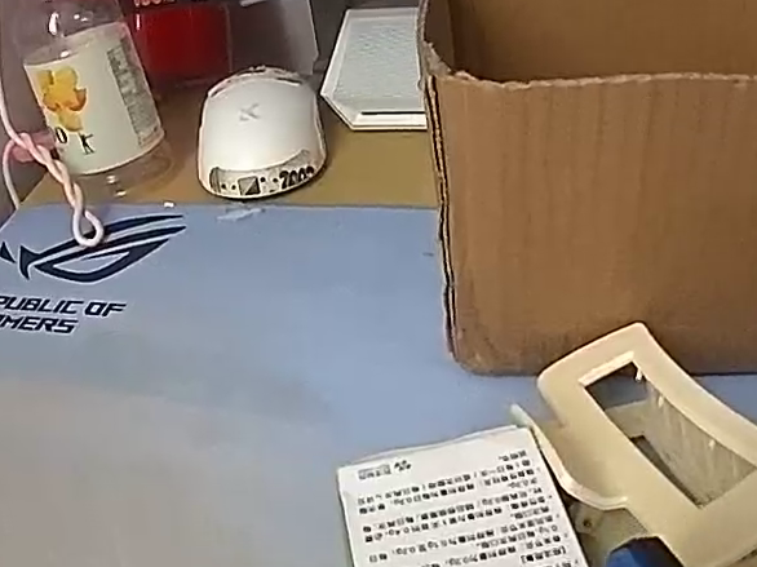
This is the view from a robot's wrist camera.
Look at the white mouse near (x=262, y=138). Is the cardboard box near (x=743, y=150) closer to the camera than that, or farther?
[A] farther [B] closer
[B]
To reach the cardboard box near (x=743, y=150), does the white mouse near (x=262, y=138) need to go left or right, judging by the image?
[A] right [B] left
[A]
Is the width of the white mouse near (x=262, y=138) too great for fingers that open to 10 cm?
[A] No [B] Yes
[A]
